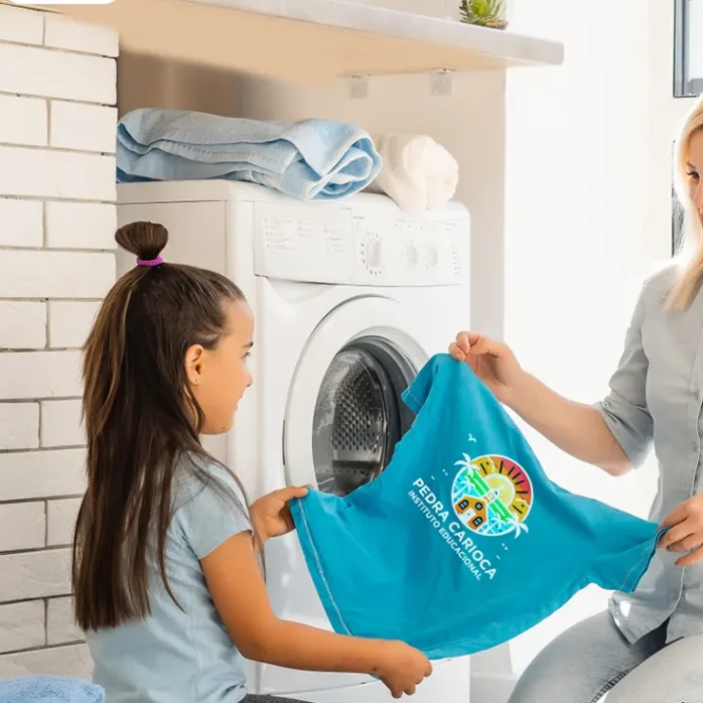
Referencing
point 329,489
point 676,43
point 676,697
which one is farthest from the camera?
point 676,43

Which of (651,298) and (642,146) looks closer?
(651,298)

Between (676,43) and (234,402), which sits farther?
(676,43)

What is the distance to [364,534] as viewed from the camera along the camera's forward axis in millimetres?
2474

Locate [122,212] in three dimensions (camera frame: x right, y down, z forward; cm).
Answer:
(-40, -24, 279)

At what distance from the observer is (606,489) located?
11.5 feet

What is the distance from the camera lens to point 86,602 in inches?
87.7

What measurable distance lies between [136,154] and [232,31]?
0.94 ft

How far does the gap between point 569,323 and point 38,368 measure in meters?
1.26

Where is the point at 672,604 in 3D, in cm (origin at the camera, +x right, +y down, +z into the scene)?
(52, 41, 257)

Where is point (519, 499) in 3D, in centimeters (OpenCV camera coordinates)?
(26, 23, 246)

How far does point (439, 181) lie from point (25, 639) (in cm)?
111

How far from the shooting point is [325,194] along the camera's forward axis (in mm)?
2782

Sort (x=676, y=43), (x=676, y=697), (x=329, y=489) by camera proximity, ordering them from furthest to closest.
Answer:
(x=676, y=43)
(x=329, y=489)
(x=676, y=697)

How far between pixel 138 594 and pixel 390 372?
880 millimetres

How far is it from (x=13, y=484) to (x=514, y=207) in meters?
1.18

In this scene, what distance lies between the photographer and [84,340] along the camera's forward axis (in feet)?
8.69

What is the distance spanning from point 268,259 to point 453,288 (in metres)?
0.49

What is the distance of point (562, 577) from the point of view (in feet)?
8.02

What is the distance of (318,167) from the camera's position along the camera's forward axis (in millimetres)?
2714

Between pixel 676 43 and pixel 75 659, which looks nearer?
pixel 75 659

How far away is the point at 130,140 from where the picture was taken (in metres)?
2.84

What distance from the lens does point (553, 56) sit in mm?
3088
